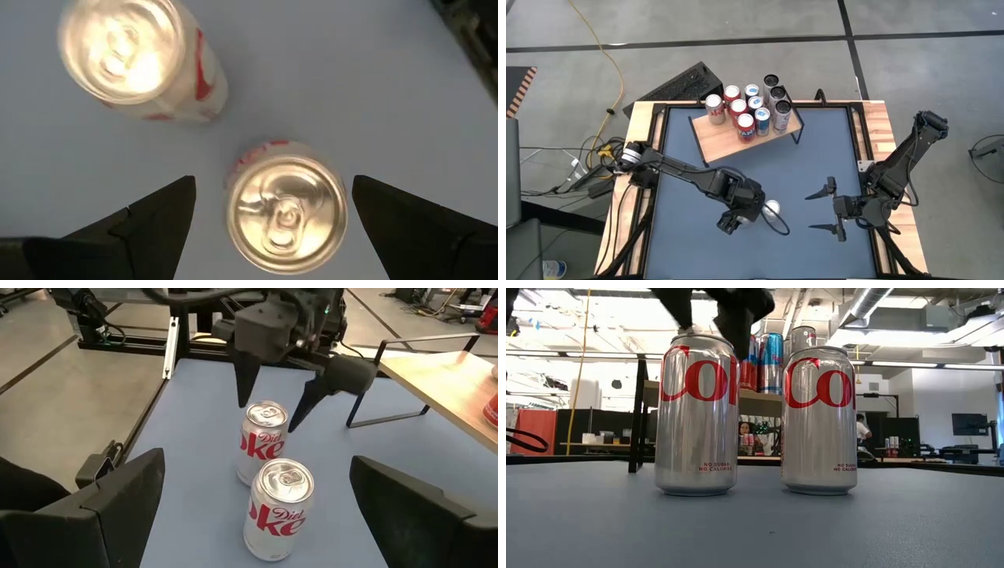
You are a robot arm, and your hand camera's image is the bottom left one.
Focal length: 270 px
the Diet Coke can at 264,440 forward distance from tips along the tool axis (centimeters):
21.2
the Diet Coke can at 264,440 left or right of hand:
right
